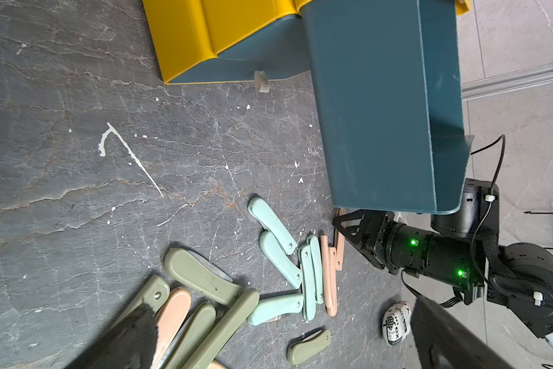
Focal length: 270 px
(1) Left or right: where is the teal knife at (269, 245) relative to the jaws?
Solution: left
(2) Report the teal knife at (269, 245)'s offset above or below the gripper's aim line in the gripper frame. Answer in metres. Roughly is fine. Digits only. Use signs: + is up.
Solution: -0.13
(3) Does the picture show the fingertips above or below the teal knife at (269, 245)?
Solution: below
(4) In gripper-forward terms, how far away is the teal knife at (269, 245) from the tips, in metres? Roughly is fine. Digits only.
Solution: 0.19
